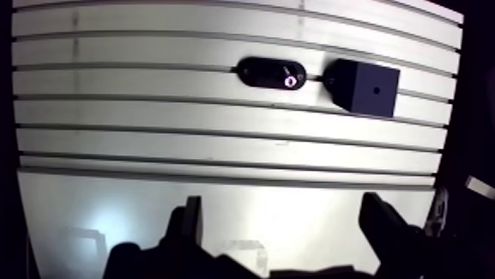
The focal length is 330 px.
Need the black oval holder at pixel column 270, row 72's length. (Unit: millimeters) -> Estimated 114 millimeters.
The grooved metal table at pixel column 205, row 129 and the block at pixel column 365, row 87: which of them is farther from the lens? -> The grooved metal table is the farther one.
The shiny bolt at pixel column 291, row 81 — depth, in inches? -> That's 17 inches.
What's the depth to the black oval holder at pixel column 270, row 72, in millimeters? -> About 468 millimeters.
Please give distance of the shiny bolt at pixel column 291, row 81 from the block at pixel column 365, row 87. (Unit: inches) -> I get 4 inches.
